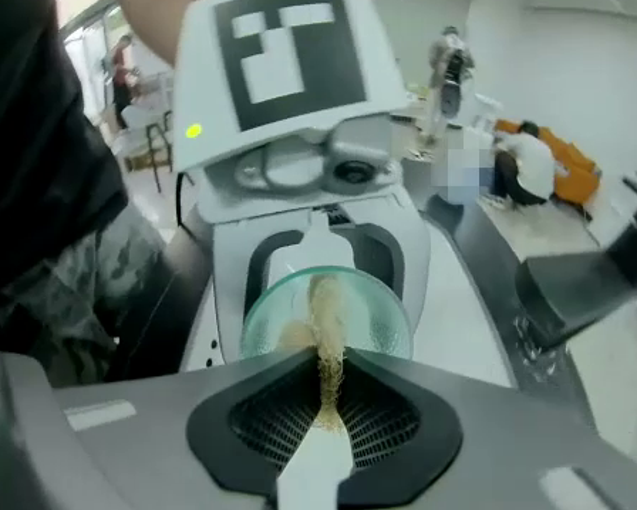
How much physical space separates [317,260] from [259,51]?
206mm

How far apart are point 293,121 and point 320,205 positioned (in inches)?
1.86

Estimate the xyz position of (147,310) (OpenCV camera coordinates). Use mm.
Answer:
(-196, 65, 209)

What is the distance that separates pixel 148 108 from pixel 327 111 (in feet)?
13.302

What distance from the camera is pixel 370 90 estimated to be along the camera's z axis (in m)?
0.086

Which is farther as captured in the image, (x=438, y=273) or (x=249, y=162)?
(x=438, y=273)

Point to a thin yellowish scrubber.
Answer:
(329, 343)

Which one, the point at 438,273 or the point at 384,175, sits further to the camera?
the point at 438,273

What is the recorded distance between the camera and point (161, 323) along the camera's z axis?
0.201 m

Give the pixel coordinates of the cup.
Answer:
[368, 314]

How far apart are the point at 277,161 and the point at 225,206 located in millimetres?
39

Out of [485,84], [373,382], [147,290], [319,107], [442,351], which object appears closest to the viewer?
[373,382]

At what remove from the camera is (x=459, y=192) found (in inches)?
11.25

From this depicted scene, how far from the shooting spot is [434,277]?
0.784ft

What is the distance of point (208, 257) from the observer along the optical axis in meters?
0.255

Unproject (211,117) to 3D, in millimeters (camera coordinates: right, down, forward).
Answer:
(-51, -63, 83)

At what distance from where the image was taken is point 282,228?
12.0 centimetres

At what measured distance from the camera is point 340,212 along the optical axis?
0.407 feet

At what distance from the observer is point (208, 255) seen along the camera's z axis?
25.8 cm
